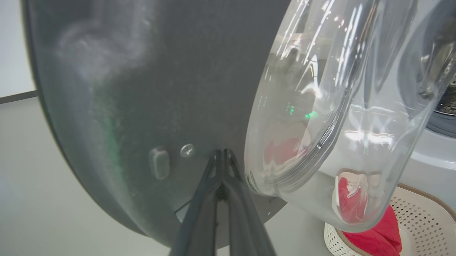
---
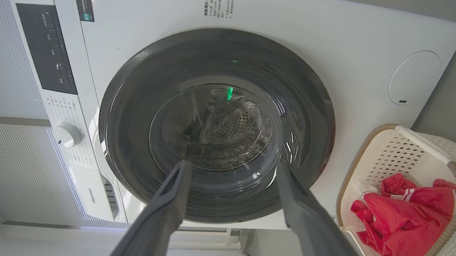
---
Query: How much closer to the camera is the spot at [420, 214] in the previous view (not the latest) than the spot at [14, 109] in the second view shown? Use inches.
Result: 33.1
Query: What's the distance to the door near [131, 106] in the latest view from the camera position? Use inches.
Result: 14.8
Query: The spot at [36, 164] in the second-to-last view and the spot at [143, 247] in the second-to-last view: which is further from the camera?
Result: spot at [36, 164] in the second-to-last view
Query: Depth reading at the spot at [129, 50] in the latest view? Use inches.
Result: 14.1
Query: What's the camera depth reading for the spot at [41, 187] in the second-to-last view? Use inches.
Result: 21.6
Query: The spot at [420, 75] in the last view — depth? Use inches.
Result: 15.5
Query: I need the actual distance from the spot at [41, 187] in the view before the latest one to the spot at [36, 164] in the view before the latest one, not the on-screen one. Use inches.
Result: 4.1
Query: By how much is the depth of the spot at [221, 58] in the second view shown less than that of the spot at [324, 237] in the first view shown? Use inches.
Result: 4.6
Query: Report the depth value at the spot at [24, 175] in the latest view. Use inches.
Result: 58.1
